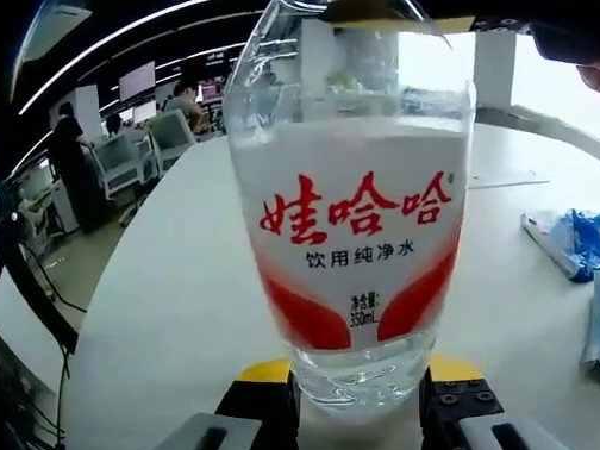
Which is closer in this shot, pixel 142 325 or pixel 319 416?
pixel 319 416

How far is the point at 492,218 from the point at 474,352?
0.582 feet

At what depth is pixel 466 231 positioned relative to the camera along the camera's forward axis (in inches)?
7.89

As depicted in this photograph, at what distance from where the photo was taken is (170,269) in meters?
0.209

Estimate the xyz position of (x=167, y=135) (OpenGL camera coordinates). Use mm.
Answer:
(-1047, 701, -1663)

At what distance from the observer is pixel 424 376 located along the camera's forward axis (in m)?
0.076

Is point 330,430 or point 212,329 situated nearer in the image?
point 330,430

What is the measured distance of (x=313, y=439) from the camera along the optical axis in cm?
8.4

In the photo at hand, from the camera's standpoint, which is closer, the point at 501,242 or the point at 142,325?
the point at 142,325

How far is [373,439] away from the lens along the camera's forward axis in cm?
7.9

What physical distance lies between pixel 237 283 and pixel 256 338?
5.3 centimetres

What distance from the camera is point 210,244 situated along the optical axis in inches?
9.18

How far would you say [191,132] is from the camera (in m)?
1.596

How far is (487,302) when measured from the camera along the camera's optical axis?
130 millimetres

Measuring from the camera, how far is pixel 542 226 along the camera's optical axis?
0.541ft

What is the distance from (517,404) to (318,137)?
0.153 metres

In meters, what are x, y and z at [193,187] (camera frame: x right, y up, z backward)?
(-0.175, 0.063, -0.382)

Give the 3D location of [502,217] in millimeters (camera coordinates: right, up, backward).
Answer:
(223, 16, -215)

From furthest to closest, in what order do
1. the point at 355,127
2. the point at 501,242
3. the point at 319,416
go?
1. the point at 501,242
2. the point at 319,416
3. the point at 355,127

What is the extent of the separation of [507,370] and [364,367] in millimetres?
102

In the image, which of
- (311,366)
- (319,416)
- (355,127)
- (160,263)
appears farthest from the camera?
(160,263)

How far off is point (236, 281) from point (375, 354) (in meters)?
0.139

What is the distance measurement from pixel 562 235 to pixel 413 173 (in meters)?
0.231
